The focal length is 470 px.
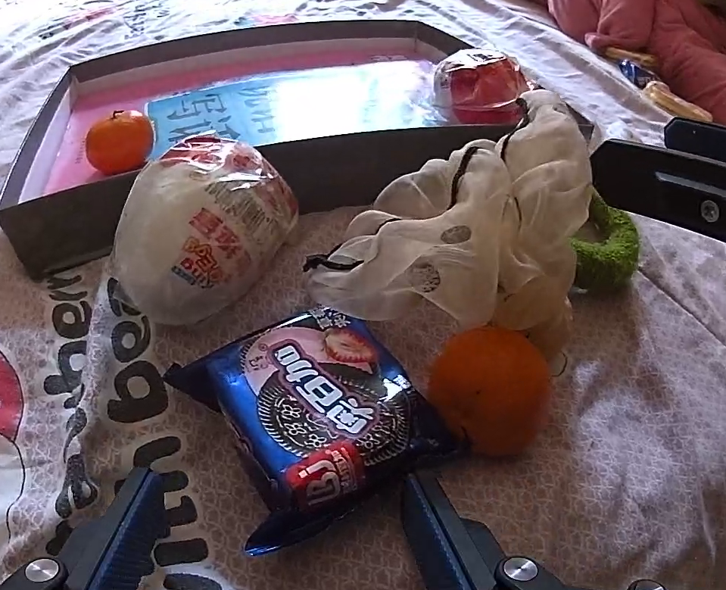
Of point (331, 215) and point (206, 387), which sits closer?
point (206, 387)

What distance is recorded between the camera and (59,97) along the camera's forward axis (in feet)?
0.838

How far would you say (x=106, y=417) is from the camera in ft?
0.392

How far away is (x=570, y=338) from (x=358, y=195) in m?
0.109

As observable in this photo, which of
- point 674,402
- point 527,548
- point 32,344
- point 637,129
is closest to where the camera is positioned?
point 527,548

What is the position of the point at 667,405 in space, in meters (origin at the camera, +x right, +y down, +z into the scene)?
(0.123, 0.038, 0.153)

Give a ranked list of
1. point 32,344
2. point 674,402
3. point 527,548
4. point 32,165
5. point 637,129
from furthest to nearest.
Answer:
point 637,129, point 32,165, point 674,402, point 32,344, point 527,548

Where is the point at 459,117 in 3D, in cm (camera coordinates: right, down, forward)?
(5.3, -9.4, 23.3)

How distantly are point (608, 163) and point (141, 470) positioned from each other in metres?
0.146

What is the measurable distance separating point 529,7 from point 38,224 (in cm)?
88.2

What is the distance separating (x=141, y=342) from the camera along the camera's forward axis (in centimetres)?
14.3

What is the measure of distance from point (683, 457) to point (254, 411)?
0.154 m

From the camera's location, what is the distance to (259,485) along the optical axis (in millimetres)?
114

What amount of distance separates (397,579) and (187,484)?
0.065m

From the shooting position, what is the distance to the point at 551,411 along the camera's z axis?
14.8 cm

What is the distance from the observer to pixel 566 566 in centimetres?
10.9

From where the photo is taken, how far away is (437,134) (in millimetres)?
199

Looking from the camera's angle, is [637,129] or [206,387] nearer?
[206,387]

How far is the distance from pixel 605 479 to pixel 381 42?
376 mm

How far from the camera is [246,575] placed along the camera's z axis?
3.99 inches

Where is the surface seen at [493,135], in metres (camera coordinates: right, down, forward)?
(0.063, -0.076, 0.209)

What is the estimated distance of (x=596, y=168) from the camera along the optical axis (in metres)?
0.117

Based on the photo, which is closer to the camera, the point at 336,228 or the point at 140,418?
the point at 140,418
